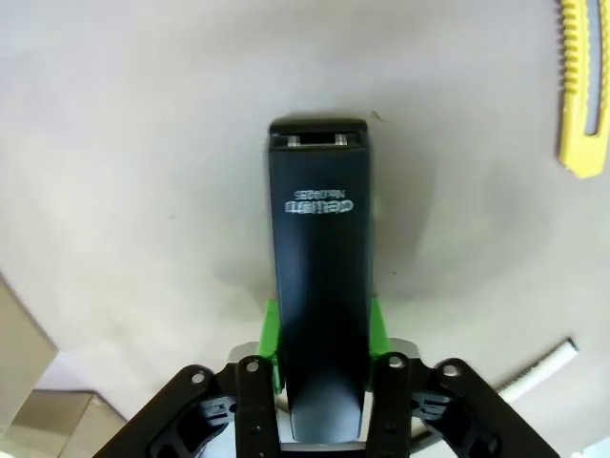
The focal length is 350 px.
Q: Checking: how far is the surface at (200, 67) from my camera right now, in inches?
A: 4.2 in
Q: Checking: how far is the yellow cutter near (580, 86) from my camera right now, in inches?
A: 3.5 in
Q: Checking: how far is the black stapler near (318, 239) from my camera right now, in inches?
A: 3.9 in
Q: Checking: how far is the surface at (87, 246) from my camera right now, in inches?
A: 5.7 in
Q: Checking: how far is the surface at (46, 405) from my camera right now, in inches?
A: 8.2 in
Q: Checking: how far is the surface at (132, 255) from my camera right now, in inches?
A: 5.7 in
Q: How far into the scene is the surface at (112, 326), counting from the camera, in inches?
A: 6.7 in
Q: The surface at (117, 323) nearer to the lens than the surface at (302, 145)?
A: nope
